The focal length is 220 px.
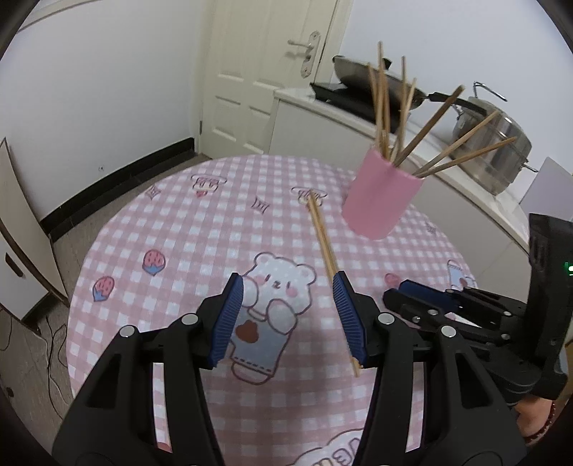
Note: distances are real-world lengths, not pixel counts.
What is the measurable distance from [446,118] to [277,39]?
0.896m

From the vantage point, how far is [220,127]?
139.6cm

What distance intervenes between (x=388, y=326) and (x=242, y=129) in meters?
1.428

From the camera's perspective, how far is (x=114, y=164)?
110.2 centimetres

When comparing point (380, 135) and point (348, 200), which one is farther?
point (348, 200)

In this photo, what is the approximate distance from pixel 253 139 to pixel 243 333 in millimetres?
1297

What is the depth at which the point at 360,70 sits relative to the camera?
0.476m

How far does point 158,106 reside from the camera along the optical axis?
1.166 metres

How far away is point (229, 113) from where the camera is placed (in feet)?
4.232

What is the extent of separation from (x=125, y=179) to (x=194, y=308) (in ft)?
5.033

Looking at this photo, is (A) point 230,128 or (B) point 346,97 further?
(A) point 230,128

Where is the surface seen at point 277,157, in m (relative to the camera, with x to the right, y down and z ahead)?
(-0.019, -0.116, 0.393)

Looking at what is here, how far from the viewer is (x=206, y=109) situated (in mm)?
1375

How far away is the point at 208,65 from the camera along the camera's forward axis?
1154mm

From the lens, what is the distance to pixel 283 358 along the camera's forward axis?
16.1 cm

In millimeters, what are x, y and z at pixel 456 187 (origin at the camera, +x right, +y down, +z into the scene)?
(393, -79, 403)

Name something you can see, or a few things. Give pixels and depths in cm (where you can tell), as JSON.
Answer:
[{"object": "white counter", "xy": [312, 104], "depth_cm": 50.7}, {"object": "steel steamer pot", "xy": [490, 165]}, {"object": "round table", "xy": [172, 222], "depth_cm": 23.7}, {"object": "pink cup", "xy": [381, 201], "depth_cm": 25.0}]

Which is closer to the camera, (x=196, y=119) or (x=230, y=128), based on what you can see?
(x=230, y=128)
